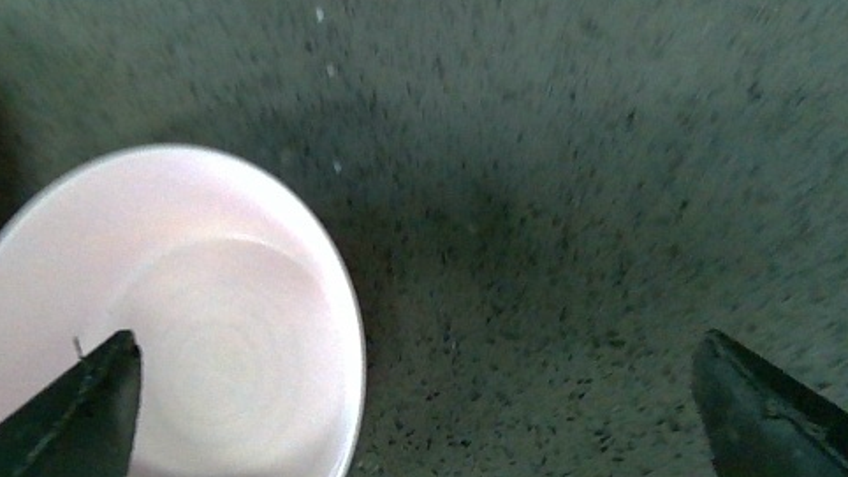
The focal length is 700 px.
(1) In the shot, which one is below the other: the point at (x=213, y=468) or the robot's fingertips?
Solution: the point at (x=213, y=468)
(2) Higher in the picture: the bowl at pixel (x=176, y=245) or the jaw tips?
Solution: the bowl at pixel (x=176, y=245)
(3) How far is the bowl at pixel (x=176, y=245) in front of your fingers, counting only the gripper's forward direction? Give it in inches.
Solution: 4.1 inches
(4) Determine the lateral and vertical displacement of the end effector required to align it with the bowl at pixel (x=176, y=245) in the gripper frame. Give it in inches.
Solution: left 2.5 inches and down 2.1 inches
